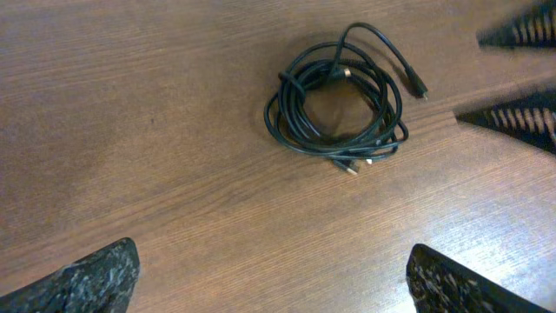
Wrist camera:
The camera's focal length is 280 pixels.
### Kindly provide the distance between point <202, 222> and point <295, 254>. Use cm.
9.9 cm

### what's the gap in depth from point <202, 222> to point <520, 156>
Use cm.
7.4 cm

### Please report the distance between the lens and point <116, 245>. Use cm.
8.3 cm

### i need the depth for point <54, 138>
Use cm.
28.1 cm

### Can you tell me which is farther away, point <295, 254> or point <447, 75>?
point <447, 75>

